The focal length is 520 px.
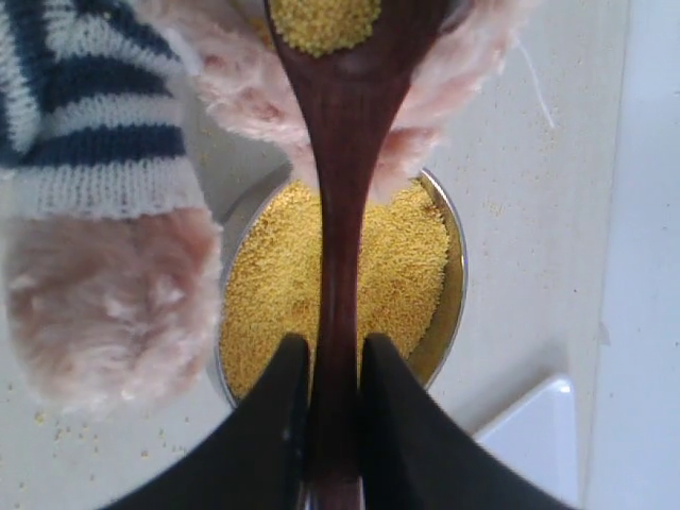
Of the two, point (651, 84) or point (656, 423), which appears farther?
point (656, 423)

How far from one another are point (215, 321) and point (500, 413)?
1.192 ft

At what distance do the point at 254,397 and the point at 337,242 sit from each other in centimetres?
3.2

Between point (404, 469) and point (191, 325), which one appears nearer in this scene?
point (404, 469)

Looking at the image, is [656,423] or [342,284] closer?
[342,284]

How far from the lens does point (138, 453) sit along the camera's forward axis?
0.835 feet

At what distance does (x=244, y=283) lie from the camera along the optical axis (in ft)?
0.719

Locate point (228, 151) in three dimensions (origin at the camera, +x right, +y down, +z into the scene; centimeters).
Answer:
(-5.2, -4.0, 25.2)

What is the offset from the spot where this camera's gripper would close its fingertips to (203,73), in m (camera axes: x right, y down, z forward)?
(-0.033, -0.072, 0.011)

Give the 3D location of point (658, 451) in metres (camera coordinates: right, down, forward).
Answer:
(0.292, 0.199, 0.482)

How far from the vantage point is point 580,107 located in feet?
1.381

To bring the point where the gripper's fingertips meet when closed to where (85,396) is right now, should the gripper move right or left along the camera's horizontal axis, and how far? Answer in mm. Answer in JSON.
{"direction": "left", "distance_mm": 50}

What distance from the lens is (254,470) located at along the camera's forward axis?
0.221 ft

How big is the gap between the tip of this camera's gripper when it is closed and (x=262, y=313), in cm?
11.3

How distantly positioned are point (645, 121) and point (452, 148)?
21.1cm

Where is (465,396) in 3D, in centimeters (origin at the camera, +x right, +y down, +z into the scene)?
(9.7, 12.3, 39.8)

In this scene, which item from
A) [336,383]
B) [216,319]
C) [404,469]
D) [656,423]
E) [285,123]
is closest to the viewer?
[404,469]

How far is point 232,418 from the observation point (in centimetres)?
8.2

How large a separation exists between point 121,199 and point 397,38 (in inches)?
2.68

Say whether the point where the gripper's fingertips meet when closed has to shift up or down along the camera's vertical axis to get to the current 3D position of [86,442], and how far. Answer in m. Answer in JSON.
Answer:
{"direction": "down", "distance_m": 0.063}

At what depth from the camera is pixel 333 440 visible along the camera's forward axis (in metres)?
0.097

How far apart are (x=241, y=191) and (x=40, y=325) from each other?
159 millimetres

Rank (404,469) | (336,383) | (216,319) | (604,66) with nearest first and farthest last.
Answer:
(404,469), (336,383), (216,319), (604,66)

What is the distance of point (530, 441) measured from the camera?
0.464m

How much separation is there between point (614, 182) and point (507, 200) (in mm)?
151

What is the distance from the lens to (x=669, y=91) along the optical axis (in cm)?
42.4

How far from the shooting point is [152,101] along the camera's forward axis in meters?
0.125
